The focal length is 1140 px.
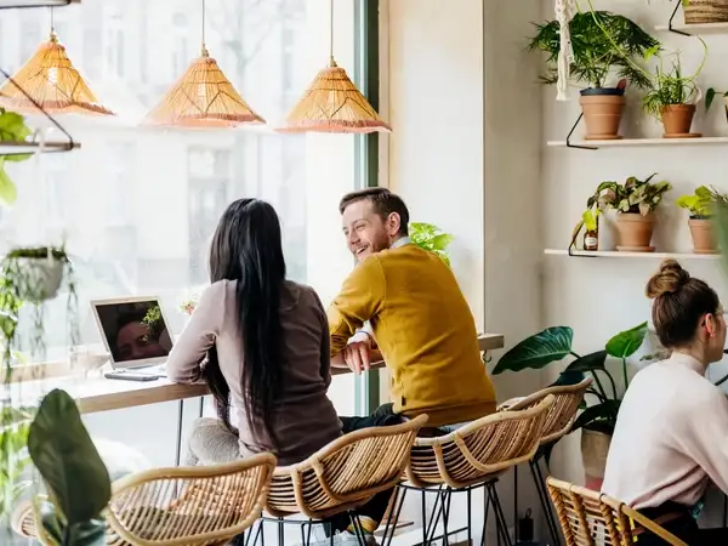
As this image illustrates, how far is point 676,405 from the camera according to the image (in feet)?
9.12

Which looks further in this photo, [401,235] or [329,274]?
[329,274]

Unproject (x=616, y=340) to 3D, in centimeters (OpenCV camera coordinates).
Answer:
(93, 25, 419)

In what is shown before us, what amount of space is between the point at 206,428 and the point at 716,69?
2396 millimetres

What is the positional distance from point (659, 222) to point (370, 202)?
4.34 feet

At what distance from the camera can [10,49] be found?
324 cm

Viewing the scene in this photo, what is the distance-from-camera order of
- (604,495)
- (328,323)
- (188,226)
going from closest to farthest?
(604,495) < (328,323) < (188,226)

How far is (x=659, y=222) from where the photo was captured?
14.5 ft

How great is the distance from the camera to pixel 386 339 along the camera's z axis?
3.55m

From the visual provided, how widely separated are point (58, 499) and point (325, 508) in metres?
1.75

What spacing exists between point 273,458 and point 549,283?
242cm

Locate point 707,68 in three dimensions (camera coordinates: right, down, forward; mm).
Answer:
(1294, -769, 4285)

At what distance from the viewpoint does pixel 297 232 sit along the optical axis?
170 inches

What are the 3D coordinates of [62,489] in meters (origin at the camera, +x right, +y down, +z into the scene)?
(-0.29, 0.21, 1.11)

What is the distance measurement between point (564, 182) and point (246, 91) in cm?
140

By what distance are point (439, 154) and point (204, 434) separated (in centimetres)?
177

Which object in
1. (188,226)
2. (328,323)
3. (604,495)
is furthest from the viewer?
(188,226)

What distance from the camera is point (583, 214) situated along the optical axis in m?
4.53

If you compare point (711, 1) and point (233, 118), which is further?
point (711, 1)

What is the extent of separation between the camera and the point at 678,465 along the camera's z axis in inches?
111

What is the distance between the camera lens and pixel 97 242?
11.7ft

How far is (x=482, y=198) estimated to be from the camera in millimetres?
4380

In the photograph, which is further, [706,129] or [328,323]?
[706,129]
